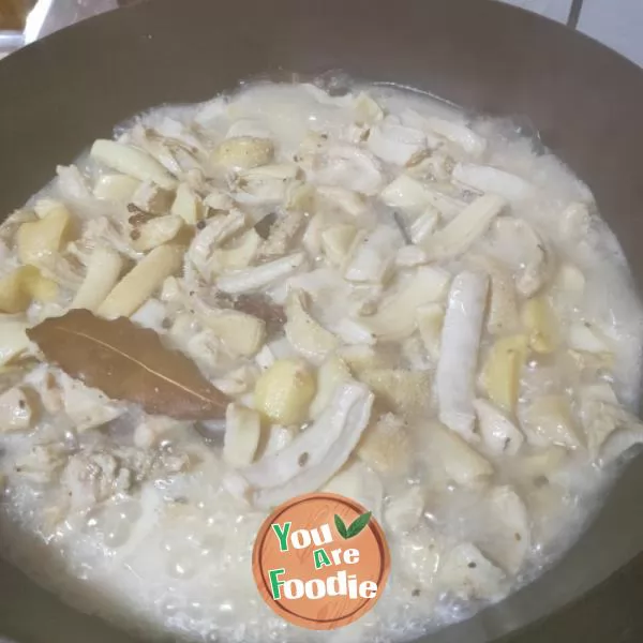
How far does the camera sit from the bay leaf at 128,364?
Approximately 377 mm
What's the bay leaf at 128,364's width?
Approximately 24 mm
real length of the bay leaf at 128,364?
Approximately 65 mm
